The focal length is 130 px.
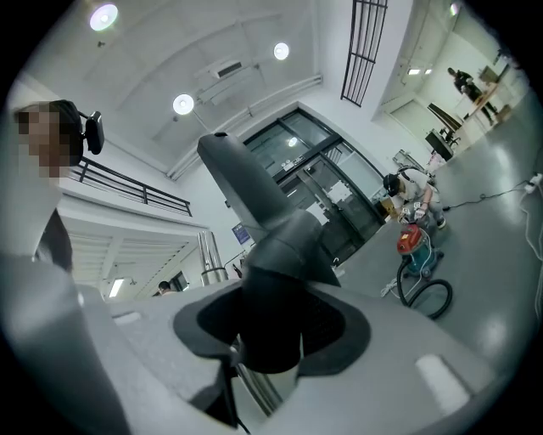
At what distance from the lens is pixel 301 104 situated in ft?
11.732

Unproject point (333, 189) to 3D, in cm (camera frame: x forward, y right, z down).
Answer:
(306.1, 160.0, -70.0)

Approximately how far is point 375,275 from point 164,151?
5.705 metres

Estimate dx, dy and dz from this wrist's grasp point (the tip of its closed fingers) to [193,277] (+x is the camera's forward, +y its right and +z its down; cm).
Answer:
(287.5, -214.6, 162.2)

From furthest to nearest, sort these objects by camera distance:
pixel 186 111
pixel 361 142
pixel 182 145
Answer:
pixel 182 145 > pixel 361 142 > pixel 186 111

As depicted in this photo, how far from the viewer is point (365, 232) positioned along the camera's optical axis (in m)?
2.714

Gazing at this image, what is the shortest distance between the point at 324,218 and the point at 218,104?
441.8 centimetres

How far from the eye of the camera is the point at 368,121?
2.889 meters

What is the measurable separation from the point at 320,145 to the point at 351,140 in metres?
0.947

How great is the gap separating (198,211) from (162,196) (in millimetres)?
1052

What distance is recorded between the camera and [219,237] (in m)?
3.065

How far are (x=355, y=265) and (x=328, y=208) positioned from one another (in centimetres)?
145.9

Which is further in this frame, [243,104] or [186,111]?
[243,104]

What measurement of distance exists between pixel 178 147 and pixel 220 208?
2.547 m

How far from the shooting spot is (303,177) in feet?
10.770

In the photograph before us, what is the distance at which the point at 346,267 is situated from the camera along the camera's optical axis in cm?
233.3

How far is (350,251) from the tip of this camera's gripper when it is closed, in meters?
3.314

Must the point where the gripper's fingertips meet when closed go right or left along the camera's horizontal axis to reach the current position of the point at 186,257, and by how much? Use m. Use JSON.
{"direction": "left", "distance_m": 2.427}

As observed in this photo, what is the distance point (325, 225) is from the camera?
2938 millimetres

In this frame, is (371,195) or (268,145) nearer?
(371,195)

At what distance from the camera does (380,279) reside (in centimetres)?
121.6

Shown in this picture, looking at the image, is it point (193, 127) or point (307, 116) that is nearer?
point (193, 127)

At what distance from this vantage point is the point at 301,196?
319.1 centimetres

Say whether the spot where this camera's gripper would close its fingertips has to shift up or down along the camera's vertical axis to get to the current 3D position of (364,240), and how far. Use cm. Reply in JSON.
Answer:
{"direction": "down", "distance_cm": 54.6}

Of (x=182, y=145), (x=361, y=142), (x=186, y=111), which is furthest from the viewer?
(x=182, y=145)

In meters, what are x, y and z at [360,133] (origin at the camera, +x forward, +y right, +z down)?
(2.871, 2.553, -2.379)

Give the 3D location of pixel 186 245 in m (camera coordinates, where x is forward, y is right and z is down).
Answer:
(3.121, -2.373, 0.802)
